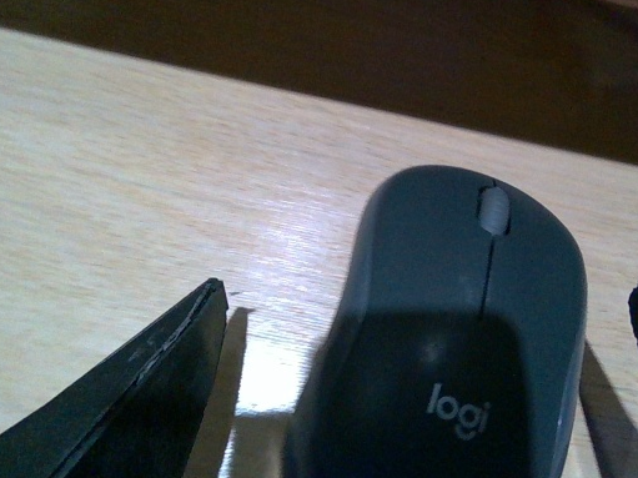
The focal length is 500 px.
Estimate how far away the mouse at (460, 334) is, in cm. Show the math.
Actual size ≈ 5.0 cm
Opposite edges: (335, 320), (581, 348)
Size in the image = √((581 - 335)² + (348 - 320)²) = 248 px
Depth = focal length · actual size / size in the image = 500 · 5.0 / 248 = 10.1 cm
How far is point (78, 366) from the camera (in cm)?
11.0
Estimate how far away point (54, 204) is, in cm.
12.6
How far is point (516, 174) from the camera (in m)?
0.155
